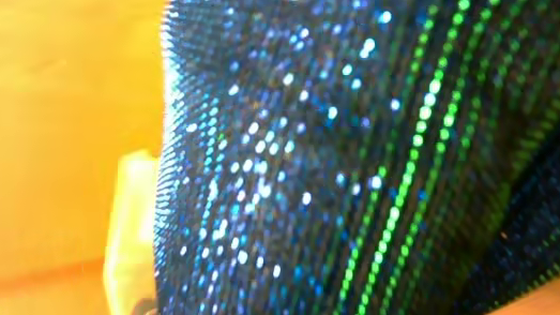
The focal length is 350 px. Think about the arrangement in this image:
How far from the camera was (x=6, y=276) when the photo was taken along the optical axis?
95.2cm

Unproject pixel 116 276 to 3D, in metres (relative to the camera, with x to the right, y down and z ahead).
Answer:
(-0.264, 0.193, 0.569)

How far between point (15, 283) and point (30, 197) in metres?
0.38

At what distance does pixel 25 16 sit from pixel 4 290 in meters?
0.82

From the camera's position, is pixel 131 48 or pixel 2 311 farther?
pixel 2 311

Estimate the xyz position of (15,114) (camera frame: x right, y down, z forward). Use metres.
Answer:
(-0.430, -0.071, 0.565)

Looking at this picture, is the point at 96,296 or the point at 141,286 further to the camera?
the point at 96,296

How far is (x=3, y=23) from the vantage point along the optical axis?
0.45m

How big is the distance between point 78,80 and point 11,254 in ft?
1.97

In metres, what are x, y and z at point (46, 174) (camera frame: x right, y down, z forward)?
(-0.468, 0.033, 0.701)

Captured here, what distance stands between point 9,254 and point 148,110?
57.9 centimetres

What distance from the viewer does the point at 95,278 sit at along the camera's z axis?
105.2 centimetres

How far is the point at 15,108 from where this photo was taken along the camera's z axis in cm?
55.8

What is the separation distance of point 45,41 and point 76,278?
31.10 inches

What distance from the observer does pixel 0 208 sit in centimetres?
73.3

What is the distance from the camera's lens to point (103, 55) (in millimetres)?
537

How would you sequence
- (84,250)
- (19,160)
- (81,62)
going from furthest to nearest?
(84,250) → (19,160) → (81,62)

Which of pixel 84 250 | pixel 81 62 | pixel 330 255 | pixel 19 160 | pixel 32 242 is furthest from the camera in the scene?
pixel 84 250

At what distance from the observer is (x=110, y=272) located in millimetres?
572

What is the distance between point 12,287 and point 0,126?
1.975 ft

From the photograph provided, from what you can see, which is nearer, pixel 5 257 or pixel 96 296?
pixel 5 257

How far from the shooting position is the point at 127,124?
0.67m

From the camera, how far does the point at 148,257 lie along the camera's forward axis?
0.60 metres
